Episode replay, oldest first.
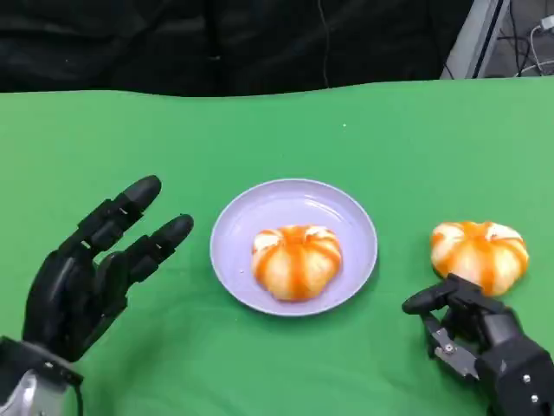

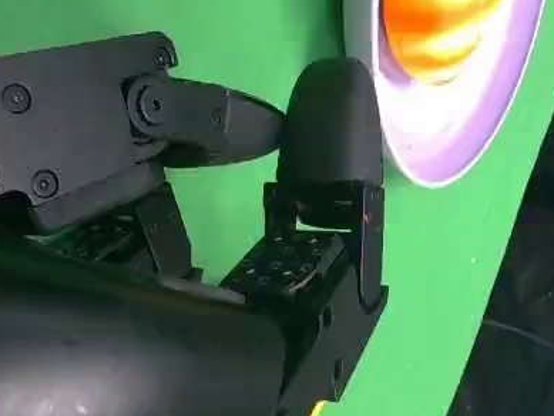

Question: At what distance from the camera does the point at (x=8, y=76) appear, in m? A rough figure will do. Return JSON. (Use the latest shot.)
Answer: {"value_m": 0.09}

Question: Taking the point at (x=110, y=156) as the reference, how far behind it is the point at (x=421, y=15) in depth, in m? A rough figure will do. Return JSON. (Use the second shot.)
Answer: {"value_m": 0.12}

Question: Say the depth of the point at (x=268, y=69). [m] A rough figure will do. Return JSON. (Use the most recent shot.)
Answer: {"value_m": 0.23}

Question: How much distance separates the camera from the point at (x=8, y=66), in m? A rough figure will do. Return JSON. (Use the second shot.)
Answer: {"value_m": 0.09}

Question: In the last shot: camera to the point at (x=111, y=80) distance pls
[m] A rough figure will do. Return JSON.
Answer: {"value_m": 0.11}

